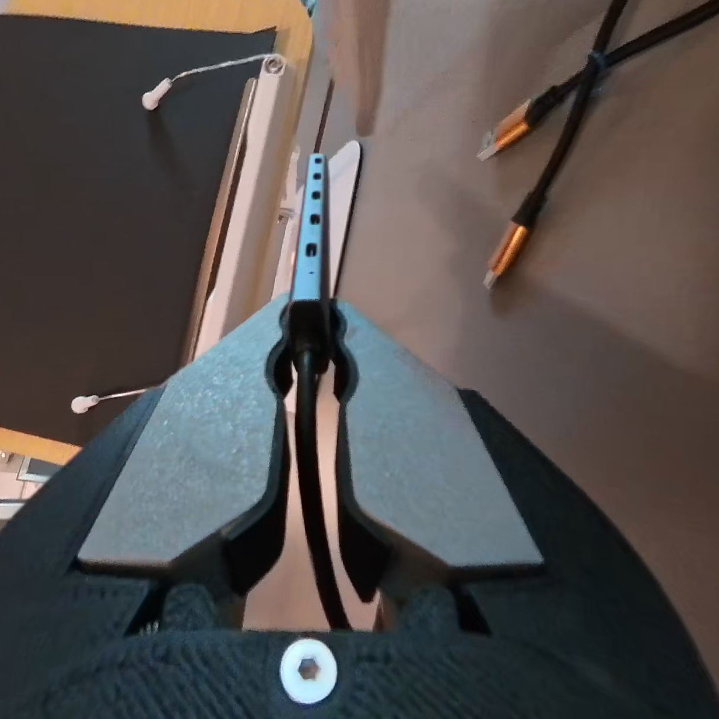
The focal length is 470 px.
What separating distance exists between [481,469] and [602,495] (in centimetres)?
8.5

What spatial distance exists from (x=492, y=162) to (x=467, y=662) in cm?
21.5

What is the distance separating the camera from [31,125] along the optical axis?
303 millimetres

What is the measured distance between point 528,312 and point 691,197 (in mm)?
60

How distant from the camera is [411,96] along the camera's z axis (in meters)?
0.31

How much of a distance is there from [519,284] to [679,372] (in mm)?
70

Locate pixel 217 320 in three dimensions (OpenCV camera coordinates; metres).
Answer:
(-0.083, -0.023, 0.262)

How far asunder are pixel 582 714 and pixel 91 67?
40.5 cm

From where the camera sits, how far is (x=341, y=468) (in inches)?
3.10

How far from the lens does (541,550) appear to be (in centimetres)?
7.0

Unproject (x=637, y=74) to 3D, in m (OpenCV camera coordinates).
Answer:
(0.092, -0.096, 0.165)

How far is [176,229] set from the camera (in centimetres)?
28.7

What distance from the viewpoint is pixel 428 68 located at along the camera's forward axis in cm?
29.6

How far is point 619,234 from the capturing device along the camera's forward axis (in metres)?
0.16

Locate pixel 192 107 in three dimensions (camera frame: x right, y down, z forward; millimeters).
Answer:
(-111, -166, 293)

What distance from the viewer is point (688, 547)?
0.13 metres

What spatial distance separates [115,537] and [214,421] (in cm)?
2.6

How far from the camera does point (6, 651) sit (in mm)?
52
